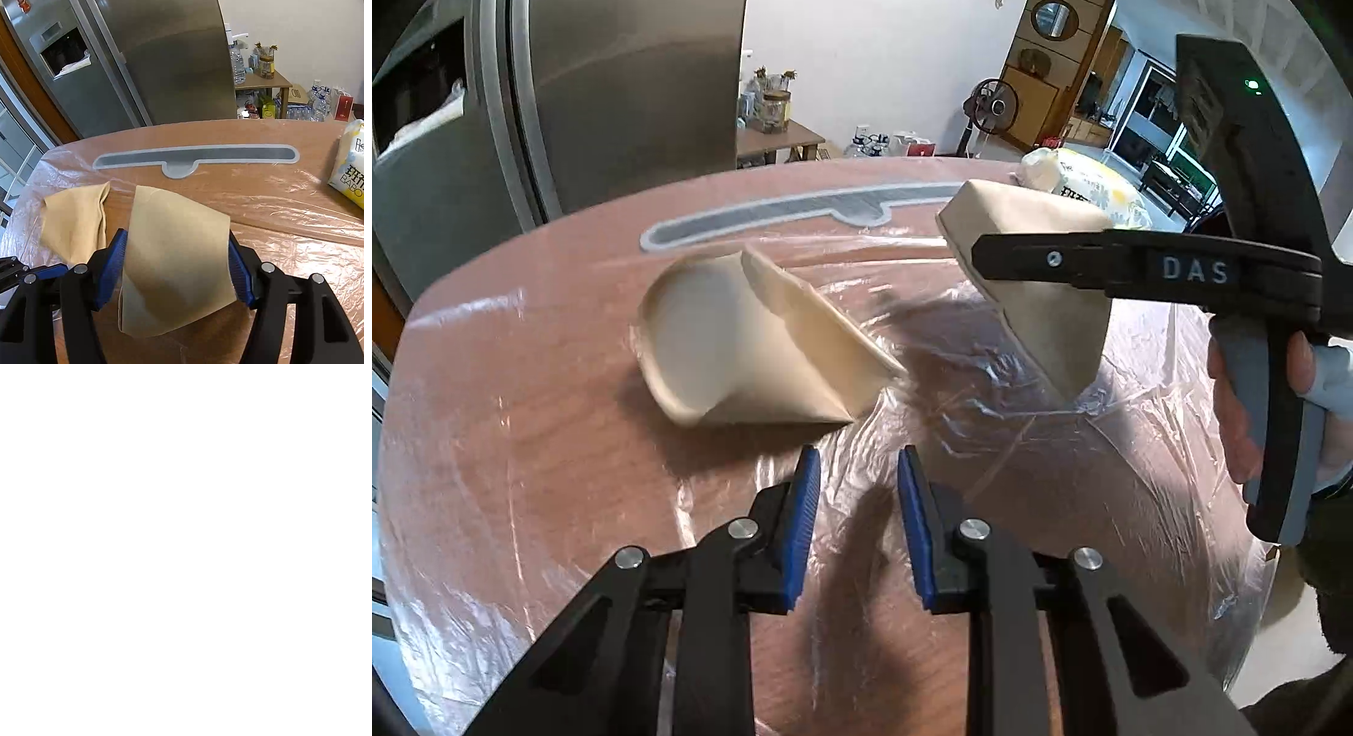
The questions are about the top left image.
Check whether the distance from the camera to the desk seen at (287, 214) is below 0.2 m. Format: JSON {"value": true}
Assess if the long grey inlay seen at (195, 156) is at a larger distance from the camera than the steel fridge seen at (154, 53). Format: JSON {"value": false}
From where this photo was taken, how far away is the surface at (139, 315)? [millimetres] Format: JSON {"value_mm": 82}
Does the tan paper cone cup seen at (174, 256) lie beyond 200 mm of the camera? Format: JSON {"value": false}
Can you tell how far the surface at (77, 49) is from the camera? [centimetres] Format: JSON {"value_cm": 55.6}
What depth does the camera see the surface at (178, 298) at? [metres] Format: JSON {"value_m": 0.079}
